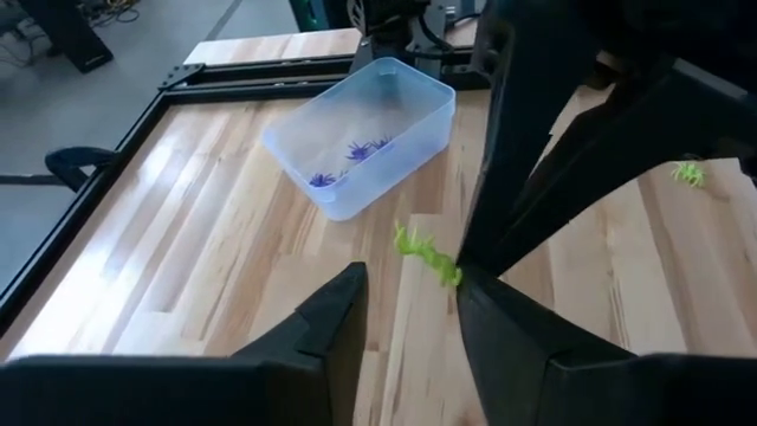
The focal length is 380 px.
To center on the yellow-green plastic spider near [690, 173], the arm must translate right.
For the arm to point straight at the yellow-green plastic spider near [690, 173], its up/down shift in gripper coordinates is 3.1 cm down.
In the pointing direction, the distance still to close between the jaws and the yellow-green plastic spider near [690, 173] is 26.6 cm.
